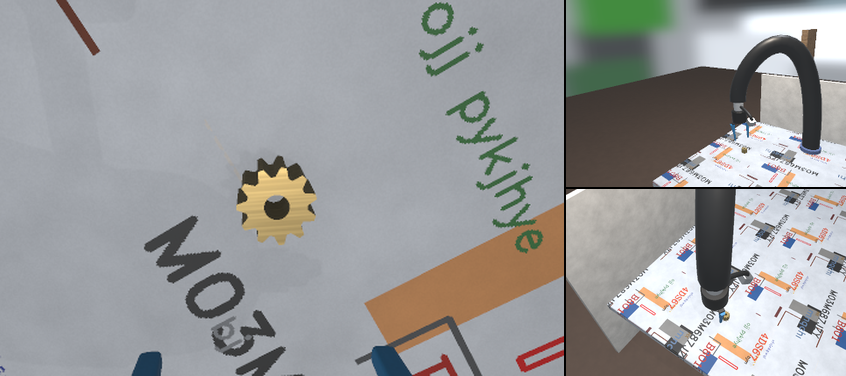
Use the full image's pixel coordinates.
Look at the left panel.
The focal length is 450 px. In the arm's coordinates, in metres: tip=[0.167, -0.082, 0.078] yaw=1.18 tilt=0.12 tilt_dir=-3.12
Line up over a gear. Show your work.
Gear: pixel (279, 211)
Where the gripper would land: (263, 279)
Gap right in the picture: about 0.005 m
Gap up in the picture: about 0.031 m
Picture right, in the arm's axes = (cos(yaw), sin(yaw)) = (cos(1.18), sin(1.18)) = (0.381, 0.925)
Picture up, in the arm's axes = (-sin(yaw), cos(yaw)) = (-0.925, 0.381)
Move = gap right * picture right + gap up * picture up = 0.005 * (0.381, 0.925) + 0.031 * (-0.925, 0.381) = (-0.027, 0.016) m
New position = tip + move = (0.167, -0.082) + (-0.027, 0.016) = (0.140, -0.066) m
Distance to move = sqrt((-0.027)^2 + 0.016^2) = 0.031 m
Lined up before the move (within 0.02 m)? 0.031 >= 0.02, so no
